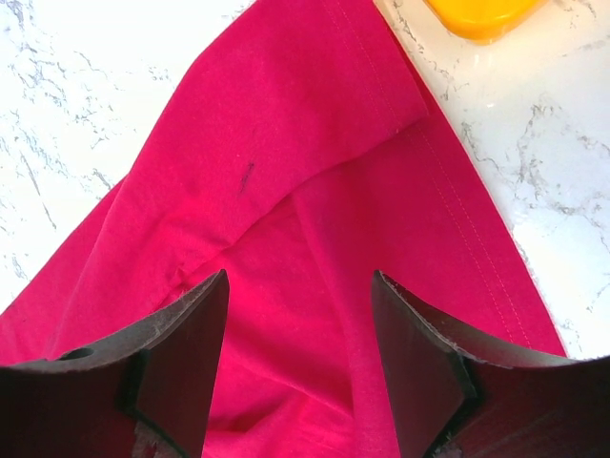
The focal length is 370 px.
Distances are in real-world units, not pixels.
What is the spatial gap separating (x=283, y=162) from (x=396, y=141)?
63 millimetres

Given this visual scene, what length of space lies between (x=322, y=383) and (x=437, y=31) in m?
0.201

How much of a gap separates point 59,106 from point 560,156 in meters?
0.364

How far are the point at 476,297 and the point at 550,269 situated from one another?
0.036 meters

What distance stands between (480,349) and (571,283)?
13.3 cm

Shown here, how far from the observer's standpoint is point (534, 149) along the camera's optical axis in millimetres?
175

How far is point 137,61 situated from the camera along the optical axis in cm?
27.4

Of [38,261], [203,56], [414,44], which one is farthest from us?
[38,261]

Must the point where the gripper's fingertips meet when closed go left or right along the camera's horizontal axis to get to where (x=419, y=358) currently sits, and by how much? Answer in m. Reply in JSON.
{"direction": "right", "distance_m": 0.030}

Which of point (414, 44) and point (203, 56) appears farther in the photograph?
point (203, 56)

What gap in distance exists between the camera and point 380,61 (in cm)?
19.1

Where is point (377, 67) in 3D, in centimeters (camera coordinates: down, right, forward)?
(-8.4, 3.9, 19.2)

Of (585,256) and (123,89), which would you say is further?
(123,89)

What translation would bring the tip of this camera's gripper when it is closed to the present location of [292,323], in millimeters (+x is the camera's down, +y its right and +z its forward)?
(37, -5, 81)

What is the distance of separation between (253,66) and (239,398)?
0.687 ft

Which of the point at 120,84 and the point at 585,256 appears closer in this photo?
the point at 585,256

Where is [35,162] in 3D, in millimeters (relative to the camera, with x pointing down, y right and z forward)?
(-61, -241, 332)

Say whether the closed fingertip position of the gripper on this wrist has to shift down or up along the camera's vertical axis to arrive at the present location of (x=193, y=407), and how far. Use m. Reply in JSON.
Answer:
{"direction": "down", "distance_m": 0.029}

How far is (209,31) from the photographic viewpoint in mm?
246

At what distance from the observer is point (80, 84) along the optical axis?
0.301 metres

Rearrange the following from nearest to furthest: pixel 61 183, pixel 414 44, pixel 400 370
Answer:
pixel 400 370
pixel 414 44
pixel 61 183

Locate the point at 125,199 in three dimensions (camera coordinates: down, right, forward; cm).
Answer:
(-2.1, -12.3, 25.5)

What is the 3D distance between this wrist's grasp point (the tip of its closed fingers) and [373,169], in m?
0.084

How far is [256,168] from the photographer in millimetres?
222

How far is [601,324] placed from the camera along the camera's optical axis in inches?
6.63

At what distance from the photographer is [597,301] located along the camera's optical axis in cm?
16.9

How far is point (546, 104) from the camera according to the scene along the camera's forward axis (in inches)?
6.76
